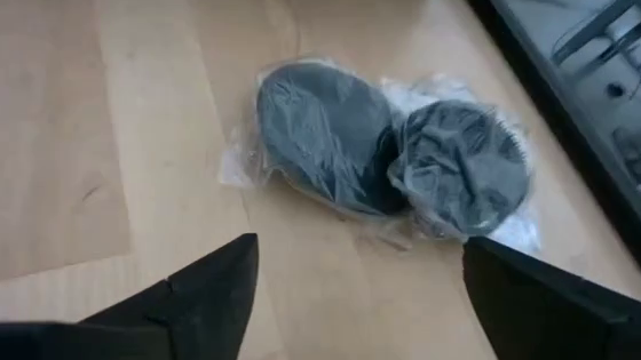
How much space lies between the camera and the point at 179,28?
20.3cm

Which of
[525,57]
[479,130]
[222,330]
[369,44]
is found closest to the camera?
[222,330]

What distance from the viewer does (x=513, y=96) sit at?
30.1cm

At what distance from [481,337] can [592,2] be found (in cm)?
369.0

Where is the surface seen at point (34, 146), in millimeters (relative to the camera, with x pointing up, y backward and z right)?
(13, -146, -114)

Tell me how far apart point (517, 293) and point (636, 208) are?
255 millimetres

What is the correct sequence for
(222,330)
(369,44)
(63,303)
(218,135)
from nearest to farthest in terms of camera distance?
(222,330) < (63,303) < (218,135) < (369,44)

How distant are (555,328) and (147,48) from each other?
0.666 ft

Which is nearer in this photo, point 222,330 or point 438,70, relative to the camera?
point 222,330

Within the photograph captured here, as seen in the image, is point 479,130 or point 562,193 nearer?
point 479,130

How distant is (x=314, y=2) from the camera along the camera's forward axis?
25.9 centimetres

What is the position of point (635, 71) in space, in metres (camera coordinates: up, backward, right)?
(0.668, -2.244, 1.937)

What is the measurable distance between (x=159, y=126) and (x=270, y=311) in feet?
0.320

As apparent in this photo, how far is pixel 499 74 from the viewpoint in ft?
1.013

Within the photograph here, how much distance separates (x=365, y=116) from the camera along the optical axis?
20.2 centimetres

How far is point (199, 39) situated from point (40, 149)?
0.098 meters

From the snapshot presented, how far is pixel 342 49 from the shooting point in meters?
0.247

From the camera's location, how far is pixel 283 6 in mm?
245

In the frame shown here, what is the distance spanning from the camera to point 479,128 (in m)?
0.205

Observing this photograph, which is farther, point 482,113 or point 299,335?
point 482,113

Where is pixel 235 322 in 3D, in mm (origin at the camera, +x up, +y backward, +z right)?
(-34, -86, -20)

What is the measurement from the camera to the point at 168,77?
18.6 cm

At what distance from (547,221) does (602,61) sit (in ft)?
8.963
